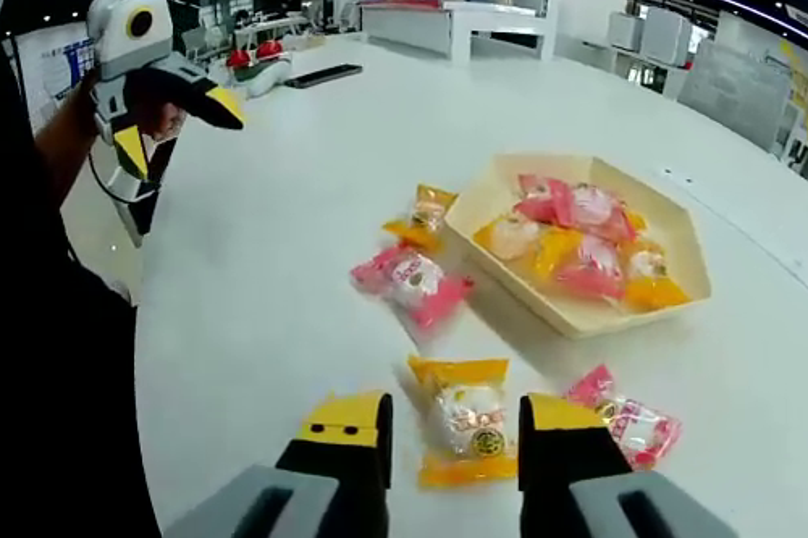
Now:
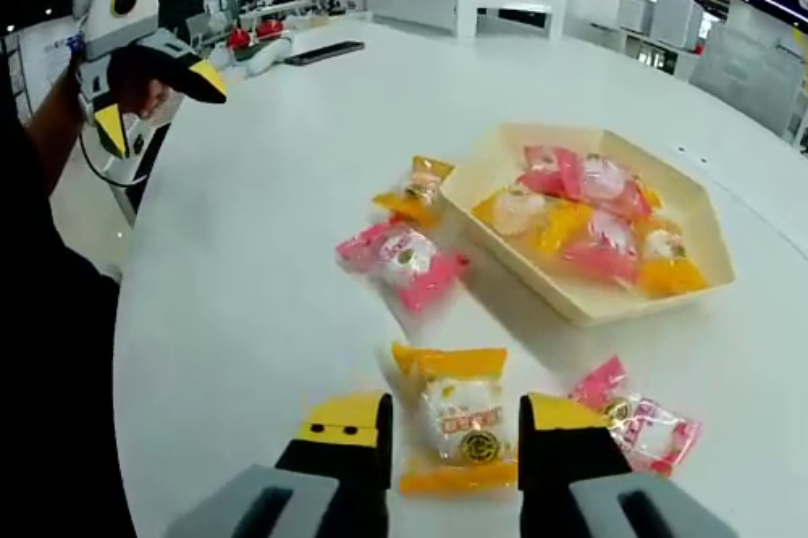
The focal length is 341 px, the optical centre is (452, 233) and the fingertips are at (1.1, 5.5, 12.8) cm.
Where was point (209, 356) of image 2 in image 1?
[228, 370]
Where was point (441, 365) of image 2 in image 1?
[453, 374]
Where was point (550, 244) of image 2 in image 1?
[544, 267]
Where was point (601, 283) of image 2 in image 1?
[590, 301]
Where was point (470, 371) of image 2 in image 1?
[478, 379]
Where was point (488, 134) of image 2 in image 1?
[484, 164]
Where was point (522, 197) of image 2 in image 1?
[518, 225]
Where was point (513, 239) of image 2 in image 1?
[510, 263]
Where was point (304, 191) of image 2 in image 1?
[314, 217]
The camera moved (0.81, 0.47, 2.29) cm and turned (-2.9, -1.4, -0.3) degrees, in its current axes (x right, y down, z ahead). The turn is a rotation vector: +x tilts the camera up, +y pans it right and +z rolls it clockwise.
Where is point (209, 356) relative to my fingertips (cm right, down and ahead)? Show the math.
In image 1: (228, 370)
Lens distortion: too large to triangulate
Depth: about 14.1 cm
Right of the camera: about -13.1 cm
Down from the camera: about 6.7 cm
Offset = (right, down, depth) - fingertips = (-13.1, 6.7, 14.1) - (1.1, 5.5, 12.8) = (-14.2, 1.2, 1.3) cm
Between the fingers? no
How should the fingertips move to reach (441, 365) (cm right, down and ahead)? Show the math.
In image 1: (453, 374)
Lens distortion: small
Without the rotation = (453, 374) rotated by (2.9, 1.4, 0.3) degrees = (461, 354)
Parallax in x = 461 - 441 = 20 px
Pixels from centre = 461 - 452 = 9 px
Depth = (focal length * move right - pixels from centre * move ahead) / parallax = (341 * 0.81 - 9 * 2.29) / 20 = (276.21 - 20.61) / 20 = 255.6 / 20 = 12.8 cm
Right of the camera: about -0.4 cm
Down from the camera: about 5.3 cm
Offset = (right, down, depth) - fingertips = (-0.4, 5.3, 12.8) - (1.1, 5.5, 12.8) = (-1.5, -0.2, 0.0) cm
Between the fingers? yes
